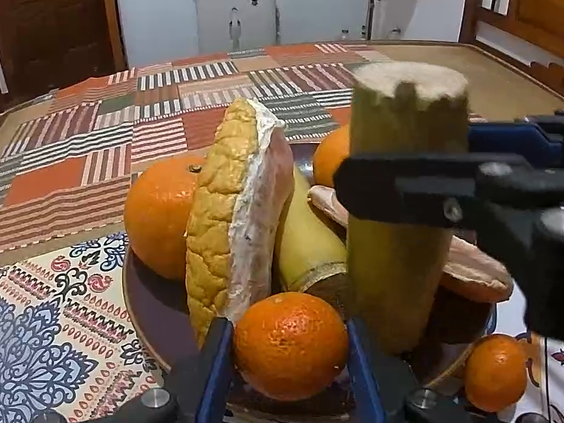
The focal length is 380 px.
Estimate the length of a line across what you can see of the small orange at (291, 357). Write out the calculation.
Real size ≈ 3.4 cm
Edges: (287, 292), (295, 401)
Apparent size = √((295 - 287)² + (401 - 292)²) = 109 px
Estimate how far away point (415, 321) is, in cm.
13.2
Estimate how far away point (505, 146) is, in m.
0.108
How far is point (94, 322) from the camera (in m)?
0.182
